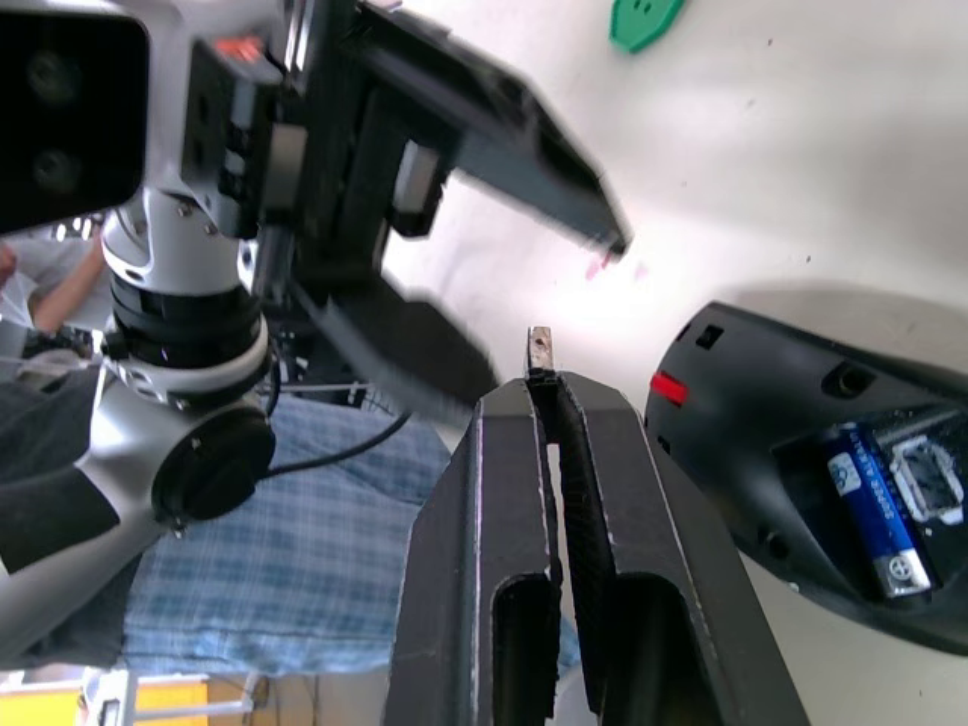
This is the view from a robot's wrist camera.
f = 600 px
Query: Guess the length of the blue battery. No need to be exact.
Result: about 36 millimetres
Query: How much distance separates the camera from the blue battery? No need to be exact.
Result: about 130 millimetres
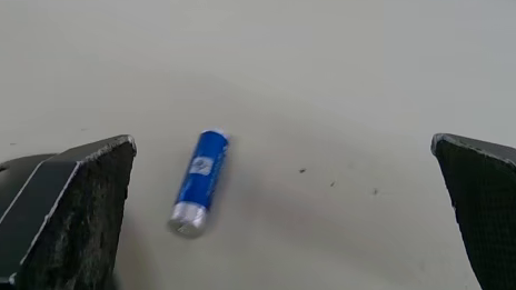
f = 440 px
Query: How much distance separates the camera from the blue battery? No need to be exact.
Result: about 161 millimetres
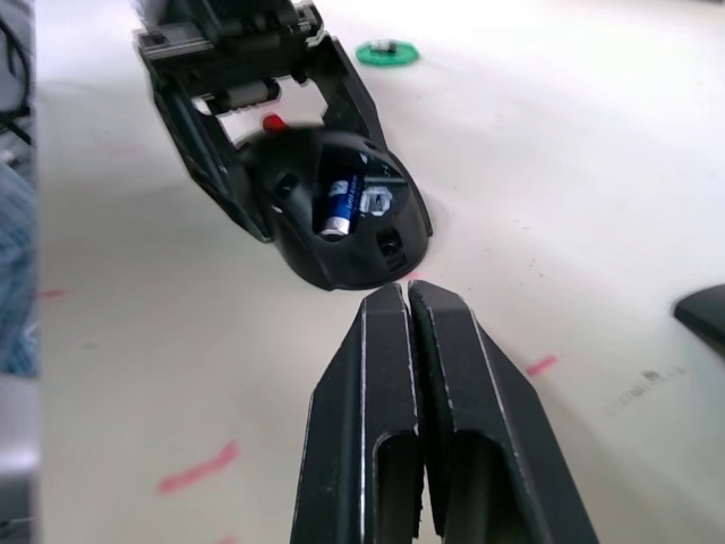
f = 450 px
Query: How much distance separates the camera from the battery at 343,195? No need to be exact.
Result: about 167 millimetres
